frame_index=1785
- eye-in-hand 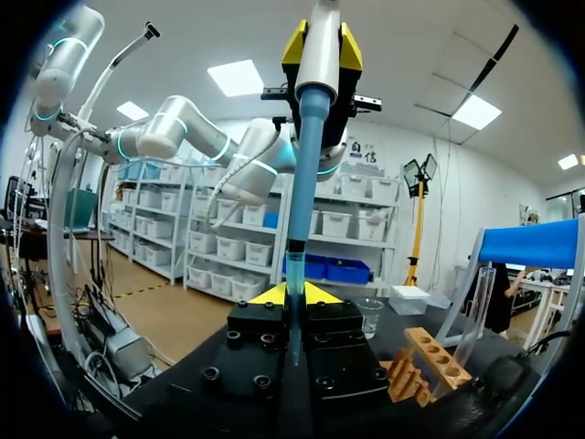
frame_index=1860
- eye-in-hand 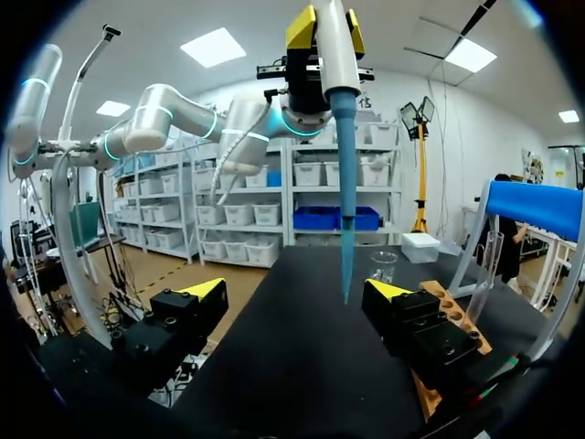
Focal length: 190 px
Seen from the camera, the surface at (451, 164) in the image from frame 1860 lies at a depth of 6.5 feet.
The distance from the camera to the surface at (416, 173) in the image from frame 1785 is 5.7 feet.
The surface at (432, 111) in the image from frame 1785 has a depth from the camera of 5.8 feet.
